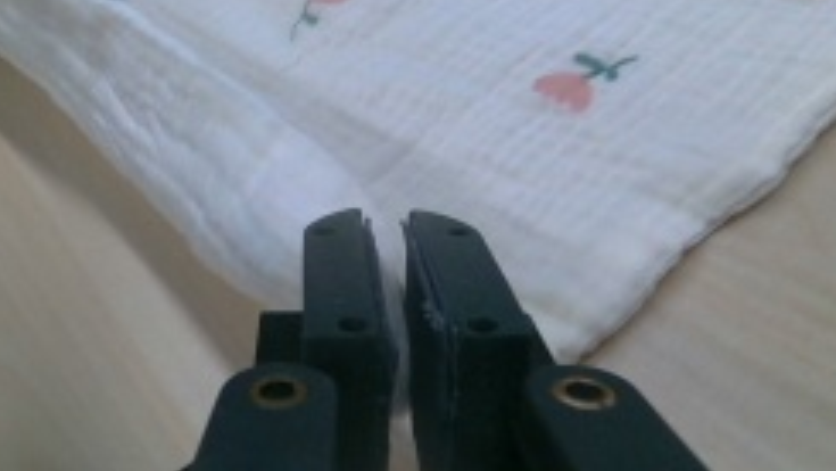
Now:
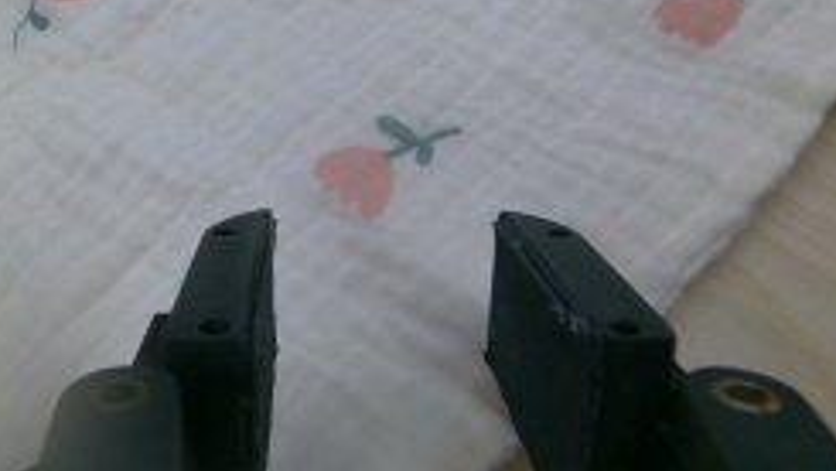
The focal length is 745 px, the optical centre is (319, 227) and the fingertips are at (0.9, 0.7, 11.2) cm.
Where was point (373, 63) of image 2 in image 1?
[565, 24]
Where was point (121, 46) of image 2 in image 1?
[375, 28]
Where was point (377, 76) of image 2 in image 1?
[569, 32]
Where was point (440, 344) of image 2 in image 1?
[641, 178]
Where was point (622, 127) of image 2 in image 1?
[758, 45]
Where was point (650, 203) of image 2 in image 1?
[787, 85]
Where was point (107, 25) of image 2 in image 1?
[362, 17]
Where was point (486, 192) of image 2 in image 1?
[660, 93]
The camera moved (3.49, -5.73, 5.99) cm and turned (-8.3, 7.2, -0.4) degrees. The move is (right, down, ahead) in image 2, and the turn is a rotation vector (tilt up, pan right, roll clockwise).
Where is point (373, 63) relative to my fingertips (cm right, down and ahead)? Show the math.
In image 1: (565, 24)
Lens distortion: small
With the camera's turn undone = (565, 24) rotated by (8.3, -7.2, 0.4) degrees = (476, -87)
Disparity in y = -87 - 63 = -150 px
Pixels from centre = -87 - 227 = -314 px
Depth = (focal length · move down - pixels from centre · move ahead) / disparity = (745 · (-5.73) - (-314) · 5.99) / (-150) = (-4268.85 - (-1880.86)) / (-150) = -2387.99 / (-150) = 15.9 cm
Right of the camera = (x - centre x) · depth / focal length = (373 - 319) · 15.9 / 745 = 1.2 cm
Down from the camera = (y - centre y) · depth / focal length = (63 - 227) · 15.9 / 745 = -3.5 cm
Offset = (right, down, depth) - fingertips = (1.2, -3.5, 15.9) - (0.9, 0.7, 11.2) = (0.3, -4.2, 4.7) cm
Is that point where the fingertips would close? no
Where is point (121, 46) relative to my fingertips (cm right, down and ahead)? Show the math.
In image 1: (375, 28)
Lens distortion: small
With the camera's turn undone = (375, 28) rotated by (8.3, -7.2, 0.4) degrees = (283, -93)
Disparity in x = 283 - 121 = 162 px
Pixels from centre = 283 - 319 = -36 px
Depth = (focal length · move right - pixels from centre · move ahead) / disparity = (745 · 3.49 - (-36) · 5.99) / 162 = (2600.05 - (-215.64)) / 162 = 2815.69 / 162 = 17.4 cm
Right of the camera = (x - centre x) · depth / focal length = (121 - 319) · 17.4 / 745 = -4.6 cm
Down from the camera = (y - centre y) · depth / focal length = (46 - 227) · 17.4 / 745 = -4.2 cm
Offset = (right, down, depth) - fingertips = (-4.6, -4.2, 17.4) - (0.9, 0.7, 11.2) = (-5.5, -4.9, 6.2) cm
Is that point where the fingertips would close? no
